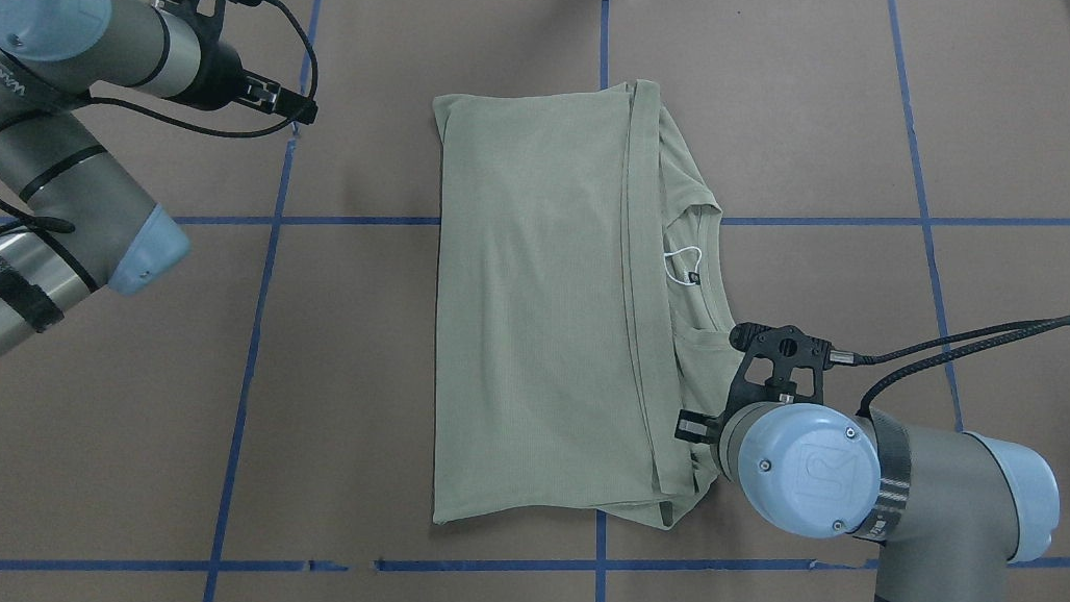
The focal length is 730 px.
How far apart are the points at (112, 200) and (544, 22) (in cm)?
59.9
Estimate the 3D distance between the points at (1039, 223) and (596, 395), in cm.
58.9
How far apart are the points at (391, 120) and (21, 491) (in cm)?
58.0
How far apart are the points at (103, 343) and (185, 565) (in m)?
0.278
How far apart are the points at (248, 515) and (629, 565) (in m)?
0.406
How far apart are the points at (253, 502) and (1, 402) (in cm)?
31.4
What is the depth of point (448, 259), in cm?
86.5
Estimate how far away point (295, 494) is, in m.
0.777
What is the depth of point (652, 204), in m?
0.896
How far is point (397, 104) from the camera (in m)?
0.956
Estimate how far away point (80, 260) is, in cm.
58.4
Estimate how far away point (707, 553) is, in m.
0.763
